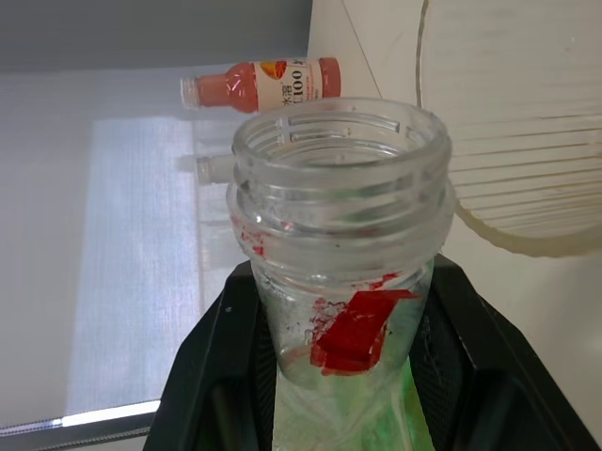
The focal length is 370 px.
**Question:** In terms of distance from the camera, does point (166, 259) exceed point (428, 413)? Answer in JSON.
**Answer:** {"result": true}

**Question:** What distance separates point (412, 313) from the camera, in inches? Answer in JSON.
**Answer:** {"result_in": 2.6}

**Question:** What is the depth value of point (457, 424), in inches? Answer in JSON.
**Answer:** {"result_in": 2.5}

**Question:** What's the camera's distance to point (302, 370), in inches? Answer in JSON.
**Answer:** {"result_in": 2.8}

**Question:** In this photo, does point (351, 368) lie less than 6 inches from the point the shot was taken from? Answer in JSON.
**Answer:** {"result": true}

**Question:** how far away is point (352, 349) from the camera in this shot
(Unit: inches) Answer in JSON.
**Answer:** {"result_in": 2.3}

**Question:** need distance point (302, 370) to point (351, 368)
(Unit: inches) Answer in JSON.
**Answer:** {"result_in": 0.6}

